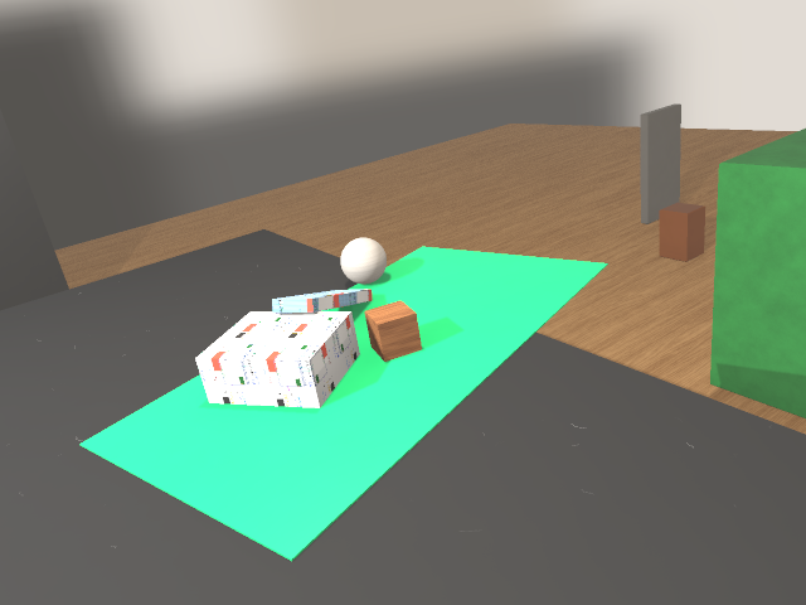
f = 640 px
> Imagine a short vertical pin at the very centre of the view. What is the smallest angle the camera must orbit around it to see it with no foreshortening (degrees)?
23
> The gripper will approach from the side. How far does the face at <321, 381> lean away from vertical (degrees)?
0
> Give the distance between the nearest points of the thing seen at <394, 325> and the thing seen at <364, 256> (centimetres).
14.4
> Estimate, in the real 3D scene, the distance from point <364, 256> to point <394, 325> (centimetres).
18.9
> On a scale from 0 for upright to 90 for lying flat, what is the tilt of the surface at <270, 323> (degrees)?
90
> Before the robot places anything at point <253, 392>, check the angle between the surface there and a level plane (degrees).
90
